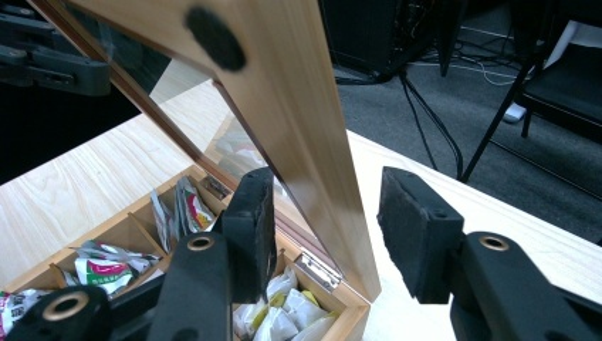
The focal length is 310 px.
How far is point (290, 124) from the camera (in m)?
0.062
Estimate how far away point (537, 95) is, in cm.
88.4
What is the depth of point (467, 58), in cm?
184.1
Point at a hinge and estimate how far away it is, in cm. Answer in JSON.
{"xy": [313, 266], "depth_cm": 24.6}
